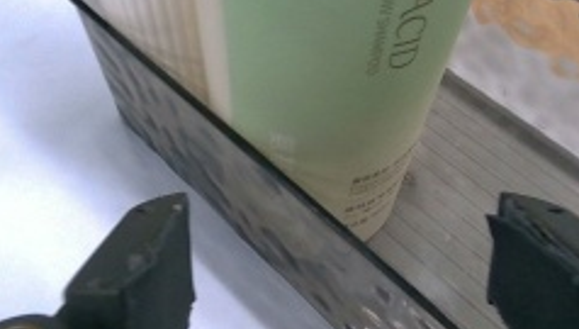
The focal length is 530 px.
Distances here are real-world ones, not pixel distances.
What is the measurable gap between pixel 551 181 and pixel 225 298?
0.163m

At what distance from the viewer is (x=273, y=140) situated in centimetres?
16.0

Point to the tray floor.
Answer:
(533, 188)

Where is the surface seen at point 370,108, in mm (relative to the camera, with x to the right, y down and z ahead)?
(22, -15, 144)

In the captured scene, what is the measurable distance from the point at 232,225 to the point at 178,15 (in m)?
0.092

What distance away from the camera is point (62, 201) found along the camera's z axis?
0.790ft

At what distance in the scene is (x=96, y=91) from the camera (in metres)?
0.278

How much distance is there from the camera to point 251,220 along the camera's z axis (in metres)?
0.204

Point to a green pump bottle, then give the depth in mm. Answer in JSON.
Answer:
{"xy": [341, 42], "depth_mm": 125}

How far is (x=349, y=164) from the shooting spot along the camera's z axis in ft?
0.539

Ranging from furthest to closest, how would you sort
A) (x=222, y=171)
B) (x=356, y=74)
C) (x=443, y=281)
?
1. (x=443, y=281)
2. (x=222, y=171)
3. (x=356, y=74)

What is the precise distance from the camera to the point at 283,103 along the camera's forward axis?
0.146 m

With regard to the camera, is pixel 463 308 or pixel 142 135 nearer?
pixel 463 308

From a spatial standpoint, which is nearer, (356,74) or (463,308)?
(356,74)

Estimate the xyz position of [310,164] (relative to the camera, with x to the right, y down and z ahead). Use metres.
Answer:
(0.006, 0.000, 0.164)

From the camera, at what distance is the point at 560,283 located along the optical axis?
0.079m

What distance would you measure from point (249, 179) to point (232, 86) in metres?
0.037

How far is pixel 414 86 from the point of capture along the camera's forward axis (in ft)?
0.474

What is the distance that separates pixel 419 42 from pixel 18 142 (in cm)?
20.9
